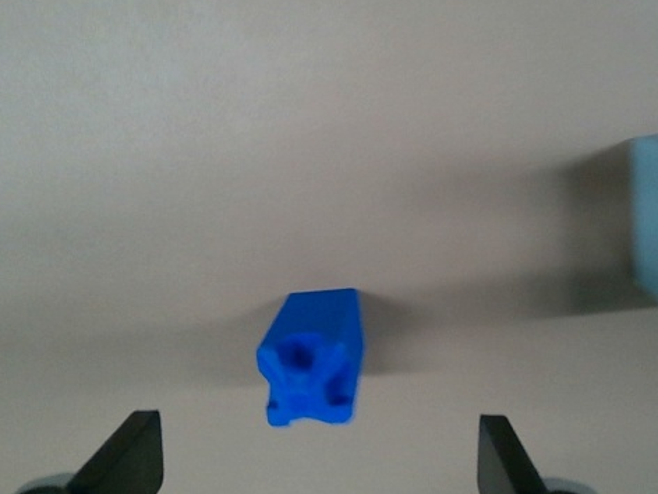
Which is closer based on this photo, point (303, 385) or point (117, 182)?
point (303, 385)

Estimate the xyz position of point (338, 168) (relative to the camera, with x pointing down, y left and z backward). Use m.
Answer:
(-0.049, -0.006, -0.329)

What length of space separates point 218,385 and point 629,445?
28.2cm

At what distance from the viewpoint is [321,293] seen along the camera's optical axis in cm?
34.4

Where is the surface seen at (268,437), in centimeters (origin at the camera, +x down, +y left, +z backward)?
(13.3, 4.2, -38.5)

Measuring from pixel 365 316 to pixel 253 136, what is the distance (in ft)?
0.442

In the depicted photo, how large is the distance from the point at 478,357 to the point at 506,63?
185 mm

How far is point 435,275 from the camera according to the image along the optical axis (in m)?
0.338

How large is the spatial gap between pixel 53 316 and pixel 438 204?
0.892 ft

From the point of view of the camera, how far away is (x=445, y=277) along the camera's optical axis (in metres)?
0.337

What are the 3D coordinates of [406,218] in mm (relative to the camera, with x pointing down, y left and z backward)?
(-18, -48, -331)

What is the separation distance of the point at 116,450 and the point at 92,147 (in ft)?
0.882

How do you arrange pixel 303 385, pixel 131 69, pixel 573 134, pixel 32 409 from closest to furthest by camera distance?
pixel 303 385, pixel 573 134, pixel 131 69, pixel 32 409

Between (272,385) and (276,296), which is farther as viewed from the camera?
(276,296)

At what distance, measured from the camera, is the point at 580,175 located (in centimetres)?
31.0

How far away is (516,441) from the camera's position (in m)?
0.121

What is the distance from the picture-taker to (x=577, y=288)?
0.327 meters

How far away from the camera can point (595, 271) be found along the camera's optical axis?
0.323m

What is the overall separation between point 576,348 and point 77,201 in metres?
0.336

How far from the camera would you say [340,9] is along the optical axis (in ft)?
1.000

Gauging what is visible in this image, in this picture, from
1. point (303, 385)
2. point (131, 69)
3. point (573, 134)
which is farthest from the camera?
point (131, 69)

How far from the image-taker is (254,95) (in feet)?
1.064

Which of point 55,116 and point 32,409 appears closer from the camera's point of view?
point 55,116
